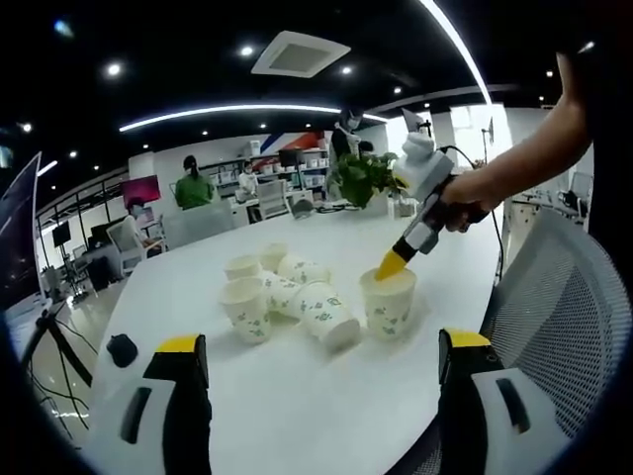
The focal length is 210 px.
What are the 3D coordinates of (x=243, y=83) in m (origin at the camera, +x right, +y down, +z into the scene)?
(-1.341, -2.656, 2.711)

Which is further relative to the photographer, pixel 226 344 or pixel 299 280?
pixel 299 280

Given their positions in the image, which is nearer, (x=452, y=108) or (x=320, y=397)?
(x=320, y=397)

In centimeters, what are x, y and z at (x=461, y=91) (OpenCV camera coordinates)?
(338.9, -351.6, 324.1)

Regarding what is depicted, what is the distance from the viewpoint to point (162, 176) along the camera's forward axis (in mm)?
3847

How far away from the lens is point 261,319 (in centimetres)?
26.7

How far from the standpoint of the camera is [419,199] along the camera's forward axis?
26.3cm

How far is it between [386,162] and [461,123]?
5.51 metres

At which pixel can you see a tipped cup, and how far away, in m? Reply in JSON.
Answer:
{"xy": [326, 317], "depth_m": 0.239}

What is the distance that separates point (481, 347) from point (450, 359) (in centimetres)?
1.8

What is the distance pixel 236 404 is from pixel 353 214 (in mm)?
967

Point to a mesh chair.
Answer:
(564,317)

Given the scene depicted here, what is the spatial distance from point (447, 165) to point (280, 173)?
5.81 meters

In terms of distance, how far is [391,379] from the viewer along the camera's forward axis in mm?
184

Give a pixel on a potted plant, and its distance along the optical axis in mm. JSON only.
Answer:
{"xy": [361, 176], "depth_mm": 818}

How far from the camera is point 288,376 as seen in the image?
21.1cm

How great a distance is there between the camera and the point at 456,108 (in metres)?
4.03

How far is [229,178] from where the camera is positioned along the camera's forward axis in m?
5.02

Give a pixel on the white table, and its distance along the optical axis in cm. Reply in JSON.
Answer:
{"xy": [297, 416], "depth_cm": 15.5}

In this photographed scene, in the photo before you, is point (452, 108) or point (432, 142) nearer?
point (432, 142)

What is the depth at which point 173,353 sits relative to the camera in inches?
2.61
